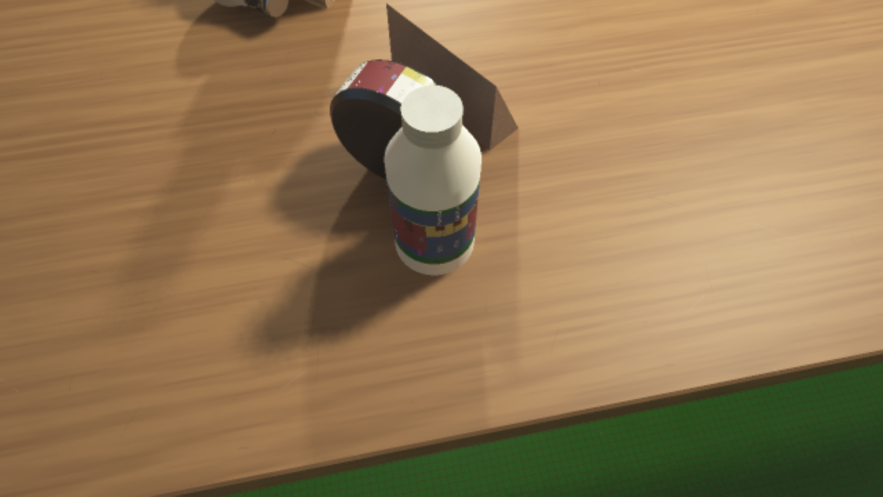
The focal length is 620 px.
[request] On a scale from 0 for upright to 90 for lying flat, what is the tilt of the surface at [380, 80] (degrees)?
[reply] about 81°
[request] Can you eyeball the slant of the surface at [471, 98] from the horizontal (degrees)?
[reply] about 90°
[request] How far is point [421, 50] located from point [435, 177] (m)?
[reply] about 0.16 m
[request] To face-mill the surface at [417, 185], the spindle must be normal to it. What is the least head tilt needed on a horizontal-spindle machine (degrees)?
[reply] about 28°
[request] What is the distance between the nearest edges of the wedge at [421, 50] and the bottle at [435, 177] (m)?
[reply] about 0.06 m
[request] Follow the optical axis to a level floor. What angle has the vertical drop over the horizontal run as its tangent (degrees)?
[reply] about 61°
